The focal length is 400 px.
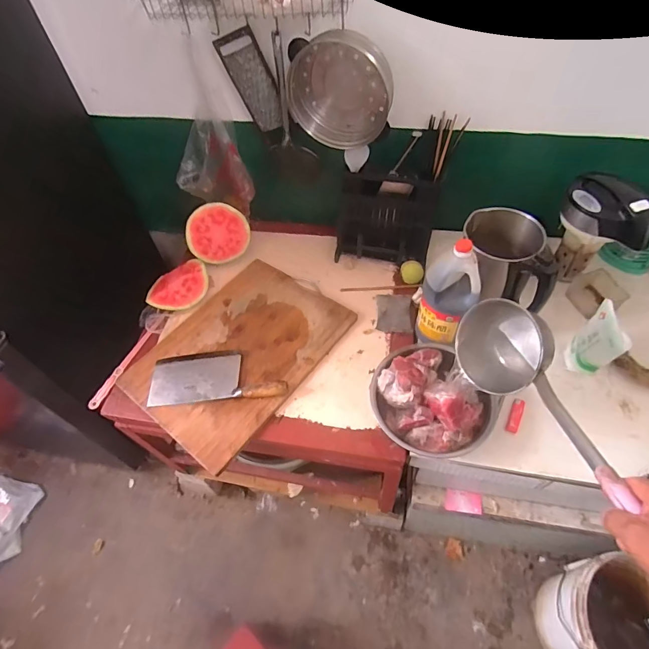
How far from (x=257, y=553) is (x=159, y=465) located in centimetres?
49.7

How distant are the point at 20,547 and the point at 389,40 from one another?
1953mm

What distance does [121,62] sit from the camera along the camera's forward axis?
0.934 m

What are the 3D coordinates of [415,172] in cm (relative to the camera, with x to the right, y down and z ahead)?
(22.4, -37.5, 98.9)

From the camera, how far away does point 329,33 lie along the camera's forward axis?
0.807 m

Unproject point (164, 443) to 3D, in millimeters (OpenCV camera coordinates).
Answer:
(-471, 351, 1179)

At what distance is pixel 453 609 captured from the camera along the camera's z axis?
4.091 feet

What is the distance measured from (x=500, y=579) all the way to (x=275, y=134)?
1.480m

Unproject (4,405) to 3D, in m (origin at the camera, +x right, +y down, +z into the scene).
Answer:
(-1.506, 0.382, 1.885)

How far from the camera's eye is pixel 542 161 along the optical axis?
1.023 m

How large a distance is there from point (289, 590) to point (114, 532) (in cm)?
67.5

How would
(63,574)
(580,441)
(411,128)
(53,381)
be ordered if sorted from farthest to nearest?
(53,381) → (63,574) → (411,128) → (580,441)

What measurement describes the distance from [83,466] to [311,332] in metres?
1.215

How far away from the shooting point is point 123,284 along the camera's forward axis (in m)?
1.540

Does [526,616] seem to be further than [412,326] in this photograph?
Yes

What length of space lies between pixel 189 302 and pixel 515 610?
1.338 m

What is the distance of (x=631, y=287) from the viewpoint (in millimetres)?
1031

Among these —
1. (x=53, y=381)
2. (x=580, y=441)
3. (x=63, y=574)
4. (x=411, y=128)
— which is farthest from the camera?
(x=53, y=381)

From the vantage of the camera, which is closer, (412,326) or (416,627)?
(412,326)

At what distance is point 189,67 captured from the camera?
93.1 centimetres

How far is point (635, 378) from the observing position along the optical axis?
855mm

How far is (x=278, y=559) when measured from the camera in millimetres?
1353

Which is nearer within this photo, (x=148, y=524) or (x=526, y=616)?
(x=526, y=616)
